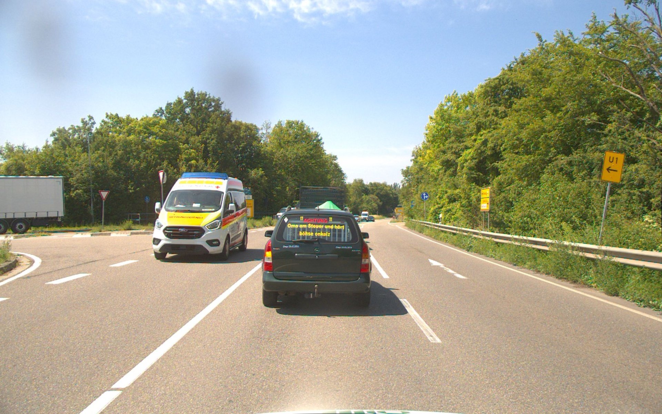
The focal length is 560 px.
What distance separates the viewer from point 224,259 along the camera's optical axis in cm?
1548

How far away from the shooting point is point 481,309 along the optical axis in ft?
27.4

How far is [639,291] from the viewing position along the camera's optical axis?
927 centimetres

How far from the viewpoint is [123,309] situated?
8014 millimetres

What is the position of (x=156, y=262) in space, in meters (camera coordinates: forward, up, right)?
(14.61, -1.46, -4.73)

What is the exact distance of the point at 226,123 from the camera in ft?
226

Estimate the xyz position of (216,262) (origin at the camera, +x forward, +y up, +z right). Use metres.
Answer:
(14.73, -1.48, -3.18)

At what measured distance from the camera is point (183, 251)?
15.5m

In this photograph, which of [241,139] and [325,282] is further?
[241,139]

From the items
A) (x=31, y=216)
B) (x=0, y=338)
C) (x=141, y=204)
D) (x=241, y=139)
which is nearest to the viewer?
(x=0, y=338)

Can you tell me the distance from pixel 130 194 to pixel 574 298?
4940 cm

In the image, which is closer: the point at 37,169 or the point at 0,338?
the point at 0,338

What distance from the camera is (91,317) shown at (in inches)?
294

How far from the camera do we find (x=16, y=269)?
42.4 ft

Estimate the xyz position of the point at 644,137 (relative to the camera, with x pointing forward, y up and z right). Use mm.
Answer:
(18977, 2135, 10519)

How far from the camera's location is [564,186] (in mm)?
18188

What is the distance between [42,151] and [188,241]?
3917 centimetres

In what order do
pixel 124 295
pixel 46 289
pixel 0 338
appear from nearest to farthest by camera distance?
pixel 0 338 < pixel 124 295 < pixel 46 289

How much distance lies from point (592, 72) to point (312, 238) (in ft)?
58.2

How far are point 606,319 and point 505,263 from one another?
8.38 meters

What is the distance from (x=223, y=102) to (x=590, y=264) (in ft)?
205

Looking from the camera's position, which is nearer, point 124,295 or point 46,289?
point 124,295

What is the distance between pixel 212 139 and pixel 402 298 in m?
59.8
